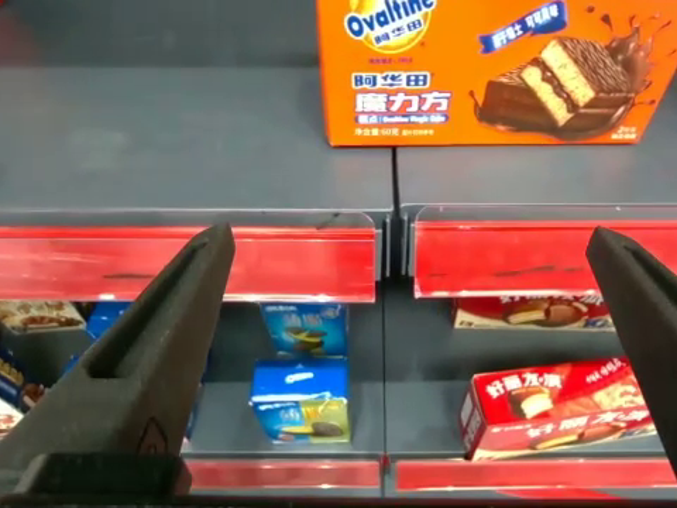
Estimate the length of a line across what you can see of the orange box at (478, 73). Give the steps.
True size ≈ 17.2 cm
Opposite edges: (320, 73), (672, 73)
Size in pixels = 672 - 320 = 352 px
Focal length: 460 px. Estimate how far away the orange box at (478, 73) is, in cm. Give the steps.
Depth = focal length * true size / size in pixels = 460 * 17.2 / 352 = 22.5 cm
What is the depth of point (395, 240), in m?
0.239
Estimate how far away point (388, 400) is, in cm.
60.5
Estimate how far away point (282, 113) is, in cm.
28.2
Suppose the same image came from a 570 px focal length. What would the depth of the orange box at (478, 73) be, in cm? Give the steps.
Depth = focal length * true size / size in pixels = 570 * 17.2 / 352 = 27.9 cm
